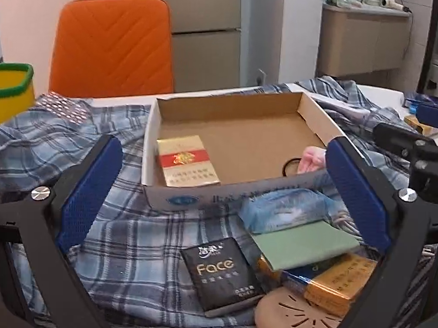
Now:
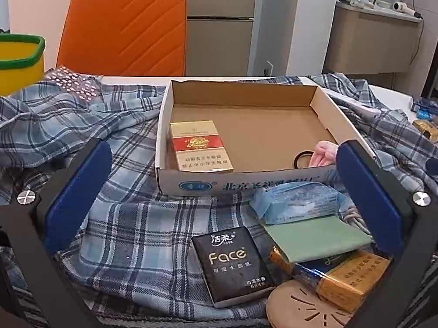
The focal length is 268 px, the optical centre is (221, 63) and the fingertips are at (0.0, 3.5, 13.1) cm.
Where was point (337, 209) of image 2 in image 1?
[325, 213]
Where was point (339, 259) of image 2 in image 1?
[327, 264]
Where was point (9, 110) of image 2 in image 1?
[2, 138]
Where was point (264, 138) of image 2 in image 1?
[252, 148]
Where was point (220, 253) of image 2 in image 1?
[208, 264]
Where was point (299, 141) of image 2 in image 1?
[288, 148]
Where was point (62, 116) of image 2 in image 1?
[54, 140]
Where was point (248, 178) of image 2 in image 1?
[235, 190]
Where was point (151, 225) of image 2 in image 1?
[142, 241]
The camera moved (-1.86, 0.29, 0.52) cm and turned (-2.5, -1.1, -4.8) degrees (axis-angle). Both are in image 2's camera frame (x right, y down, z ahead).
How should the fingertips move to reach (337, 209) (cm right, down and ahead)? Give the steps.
In image 1: (325, 213)
Lens distortion: too large to triangulate
Depth by eye ≈ 20.8 cm
Right of the camera ≈ 10.9 cm
Down from the camera ≈ 13.8 cm
Offset = (right, down, depth) − fingertips = (10.9, 13.8, 20.8) − (0.0, 3.5, 13.1) = (10.9, 10.3, 7.7) cm
If I closed now, would that point be between the fingertips? no
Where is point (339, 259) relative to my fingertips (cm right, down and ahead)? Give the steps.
In image 1: (327, 264)
Lens distortion: too large to triangulate
Depth by eye ≈ 14.4 cm
Right of the camera ≈ 8.7 cm
Down from the camera ≈ 14.6 cm
Offset = (right, down, depth) − fingertips = (8.7, 14.6, 14.4) − (0.0, 3.5, 13.1) = (8.7, 11.1, 1.3) cm
If I closed now, would that point be between the fingertips? no
